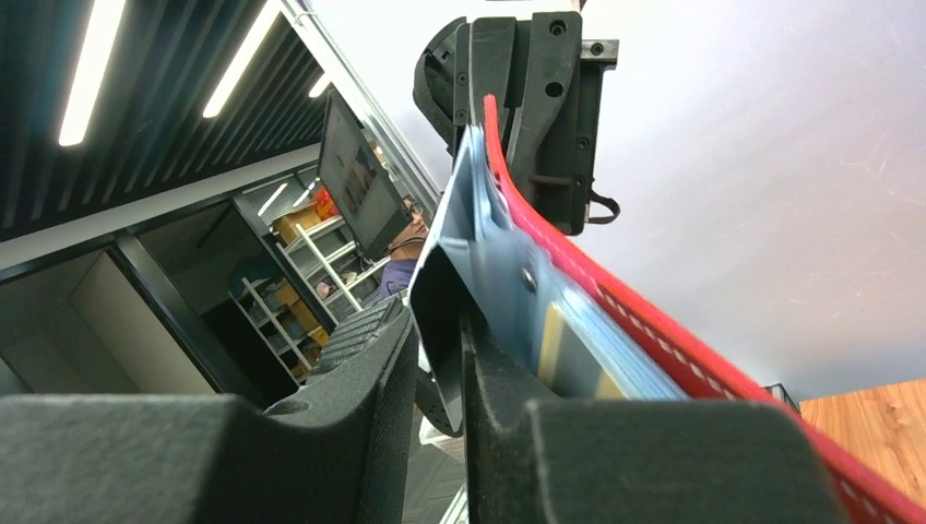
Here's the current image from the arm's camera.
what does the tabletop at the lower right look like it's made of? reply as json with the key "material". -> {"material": "wood"}
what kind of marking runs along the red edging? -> a row of white stitches
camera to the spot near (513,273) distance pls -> 0.118 meters.
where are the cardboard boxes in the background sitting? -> on the shelves
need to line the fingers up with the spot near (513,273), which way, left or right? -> Right.
